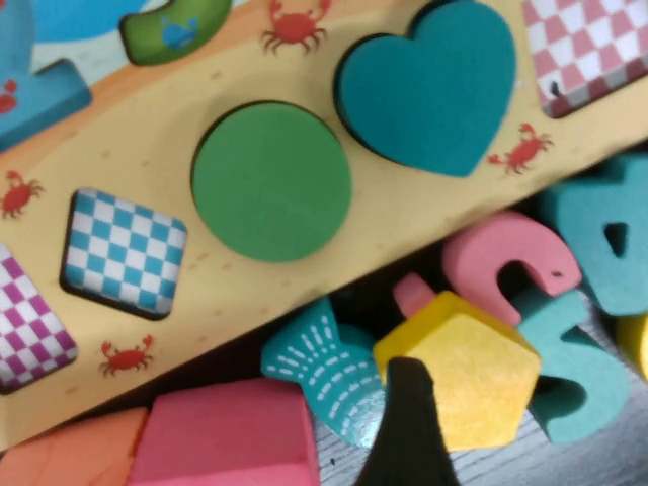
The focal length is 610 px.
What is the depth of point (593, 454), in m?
0.17
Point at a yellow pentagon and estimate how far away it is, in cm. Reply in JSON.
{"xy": [482, 365], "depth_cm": 13.4}
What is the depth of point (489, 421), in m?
0.14
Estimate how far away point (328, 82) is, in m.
0.14
